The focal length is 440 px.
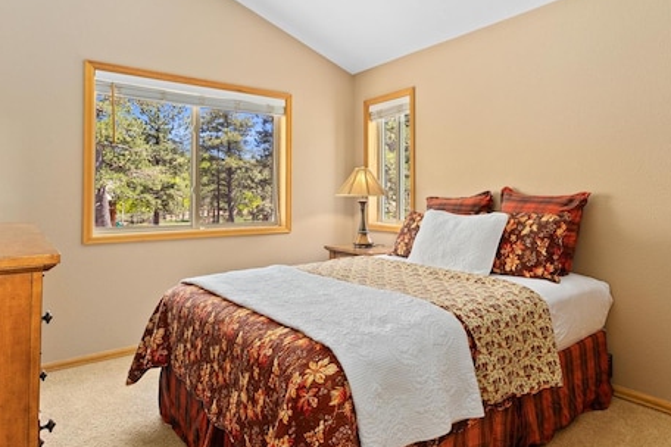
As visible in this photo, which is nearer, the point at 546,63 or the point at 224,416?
the point at 224,416

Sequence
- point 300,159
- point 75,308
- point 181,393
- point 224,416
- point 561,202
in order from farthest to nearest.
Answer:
point 300,159 > point 75,308 > point 561,202 > point 181,393 > point 224,416

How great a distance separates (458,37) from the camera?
3.26m

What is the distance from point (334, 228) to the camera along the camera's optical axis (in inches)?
172

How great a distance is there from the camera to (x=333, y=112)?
4.26 metres

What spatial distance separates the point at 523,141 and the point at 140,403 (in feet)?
9.14

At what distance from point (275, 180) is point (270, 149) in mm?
282

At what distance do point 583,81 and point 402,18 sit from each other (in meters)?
1.41

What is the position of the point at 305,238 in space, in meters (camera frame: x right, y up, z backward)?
(-0.26, -0.14, -4.15)

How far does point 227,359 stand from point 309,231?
8.37 feet

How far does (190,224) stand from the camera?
12.1 ft

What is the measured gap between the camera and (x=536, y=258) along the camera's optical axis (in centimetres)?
234

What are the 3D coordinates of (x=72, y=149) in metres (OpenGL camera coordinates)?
(-1.73, 0.50, -3.10)

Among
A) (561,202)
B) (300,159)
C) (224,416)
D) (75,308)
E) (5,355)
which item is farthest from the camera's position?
(300,159)

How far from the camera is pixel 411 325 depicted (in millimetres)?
1540

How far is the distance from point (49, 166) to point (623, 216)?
3534 millimetres

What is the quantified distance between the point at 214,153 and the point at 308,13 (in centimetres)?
138

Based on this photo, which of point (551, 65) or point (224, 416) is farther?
point (551, 65)

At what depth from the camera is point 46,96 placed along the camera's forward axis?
299 centimetres

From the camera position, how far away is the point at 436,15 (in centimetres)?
309

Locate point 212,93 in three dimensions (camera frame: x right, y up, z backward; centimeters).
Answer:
(-97, 105, -361)

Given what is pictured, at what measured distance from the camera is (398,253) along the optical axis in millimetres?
3122
